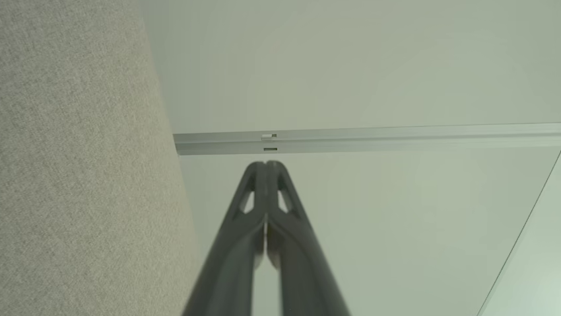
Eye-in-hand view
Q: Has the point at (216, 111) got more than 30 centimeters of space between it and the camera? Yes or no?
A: yes
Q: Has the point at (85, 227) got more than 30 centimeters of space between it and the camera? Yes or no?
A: no
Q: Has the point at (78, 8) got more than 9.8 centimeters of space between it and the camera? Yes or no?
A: yes
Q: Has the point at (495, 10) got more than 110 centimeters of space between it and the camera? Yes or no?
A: no
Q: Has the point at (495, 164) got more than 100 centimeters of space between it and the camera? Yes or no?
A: no
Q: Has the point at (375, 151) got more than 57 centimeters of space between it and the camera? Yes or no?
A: yes
